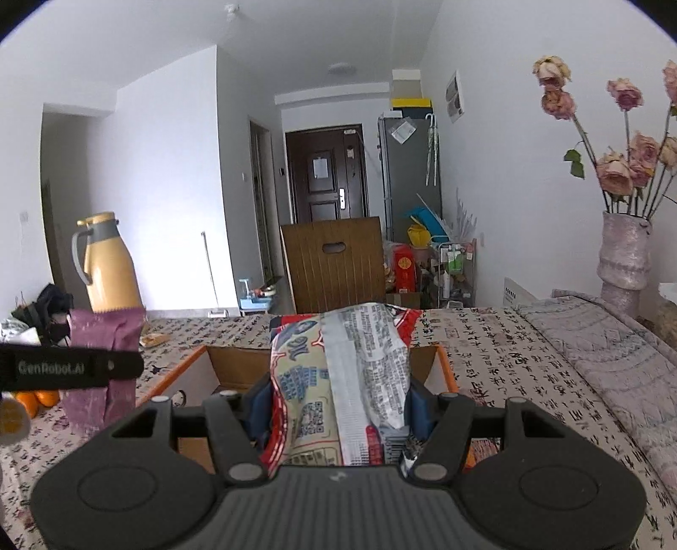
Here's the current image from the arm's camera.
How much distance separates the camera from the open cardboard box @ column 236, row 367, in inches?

Roughly 16.8 inches.

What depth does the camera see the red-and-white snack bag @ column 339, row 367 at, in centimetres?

Close to 12.7 centimetres.

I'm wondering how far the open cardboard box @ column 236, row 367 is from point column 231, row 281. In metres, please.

Best guess: 2.579 metres.

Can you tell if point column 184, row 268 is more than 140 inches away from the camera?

No

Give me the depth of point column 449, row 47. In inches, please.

I'd say 63.0 inches.

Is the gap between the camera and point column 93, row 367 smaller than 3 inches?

No

